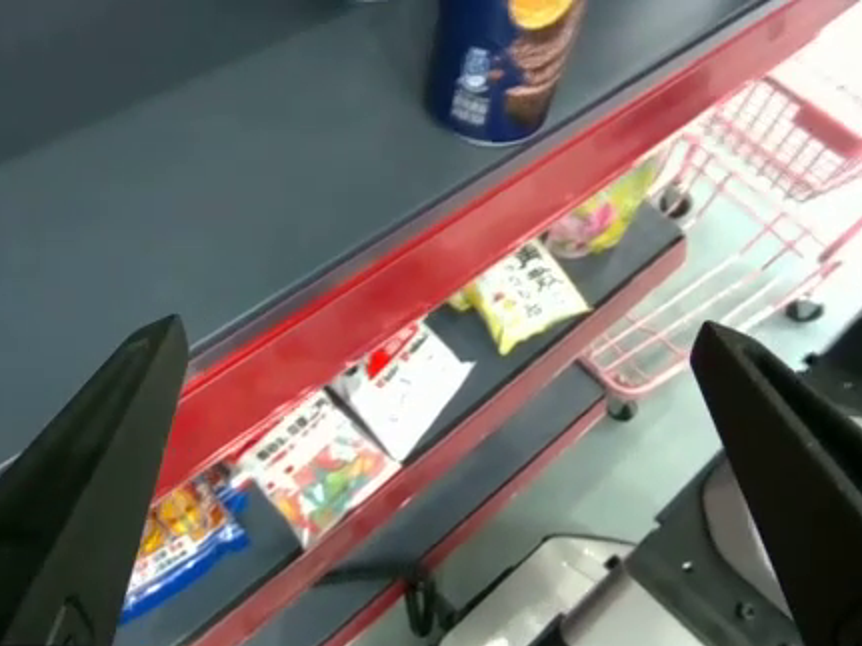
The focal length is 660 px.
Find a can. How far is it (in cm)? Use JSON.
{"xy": [505, 39], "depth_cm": 27.4}
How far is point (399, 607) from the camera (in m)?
1.086
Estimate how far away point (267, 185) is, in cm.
30.1
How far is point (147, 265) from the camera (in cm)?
27.6
